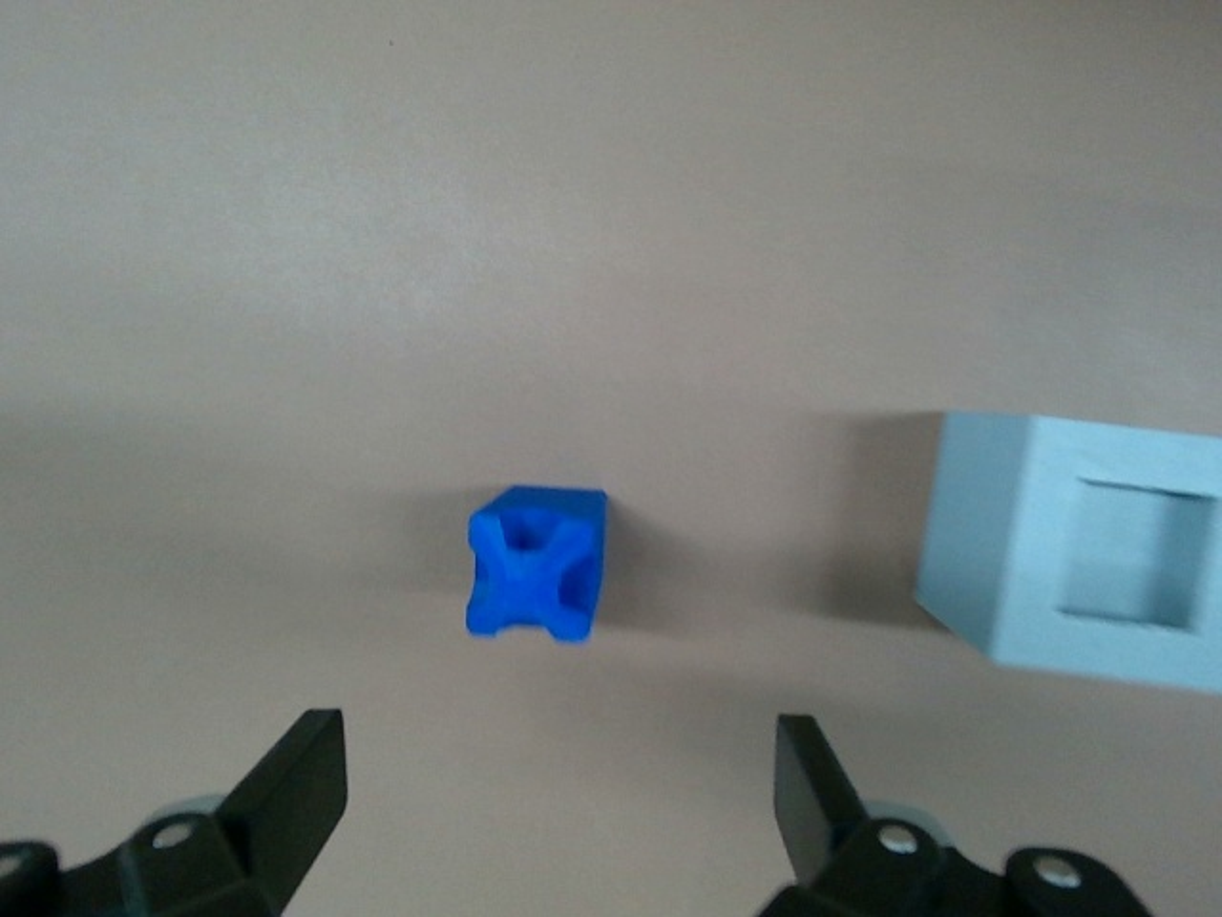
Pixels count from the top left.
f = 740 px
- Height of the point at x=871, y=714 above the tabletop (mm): 0
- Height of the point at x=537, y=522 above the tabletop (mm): 68
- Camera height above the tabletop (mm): 334
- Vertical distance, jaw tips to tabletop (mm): 185
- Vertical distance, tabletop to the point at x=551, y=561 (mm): 79
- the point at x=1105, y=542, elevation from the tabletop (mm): 65
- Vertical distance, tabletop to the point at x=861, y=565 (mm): 0
